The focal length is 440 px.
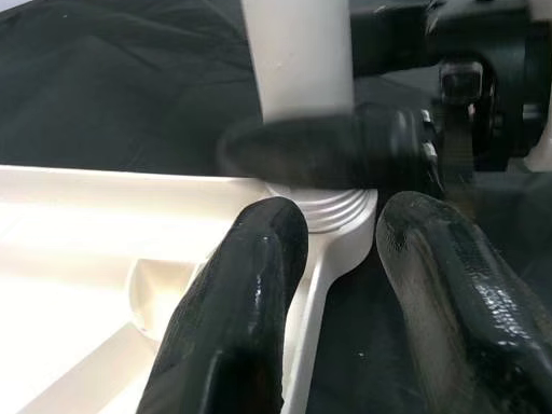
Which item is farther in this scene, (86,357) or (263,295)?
(86,357)

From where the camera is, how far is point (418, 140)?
5.34 inches

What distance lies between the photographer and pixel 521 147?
134mm

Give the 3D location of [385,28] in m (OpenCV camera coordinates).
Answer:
(0.042, -0.068, 0.162)

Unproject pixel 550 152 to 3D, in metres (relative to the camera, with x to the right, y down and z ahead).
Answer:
(0.085, -0.017, 0.130)

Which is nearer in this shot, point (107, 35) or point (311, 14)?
point (311, 14)

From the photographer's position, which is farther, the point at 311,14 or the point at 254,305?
the point at 311,14

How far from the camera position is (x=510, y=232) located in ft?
0.699

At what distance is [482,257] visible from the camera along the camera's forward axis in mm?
66

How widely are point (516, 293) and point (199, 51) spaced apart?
0.370 metres

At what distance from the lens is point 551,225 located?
0.694ft

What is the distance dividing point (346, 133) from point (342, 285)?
8.2 centimetres

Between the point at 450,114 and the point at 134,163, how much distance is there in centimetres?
20.7

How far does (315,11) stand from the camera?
13.3cm

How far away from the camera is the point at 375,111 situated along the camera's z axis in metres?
0.143

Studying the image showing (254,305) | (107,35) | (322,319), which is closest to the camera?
(254,305)

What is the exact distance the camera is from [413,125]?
0.450ft

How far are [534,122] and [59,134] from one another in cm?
31.4

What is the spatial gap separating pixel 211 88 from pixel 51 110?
0.134m

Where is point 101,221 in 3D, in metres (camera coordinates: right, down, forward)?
(-0.077, 0.006, 0.201)

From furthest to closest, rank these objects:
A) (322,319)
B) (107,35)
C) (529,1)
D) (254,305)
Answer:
(107,35) > (322,319) > (529,1) > (254,305)

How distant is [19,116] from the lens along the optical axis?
36.0 cm

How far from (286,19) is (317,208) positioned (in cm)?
6.3
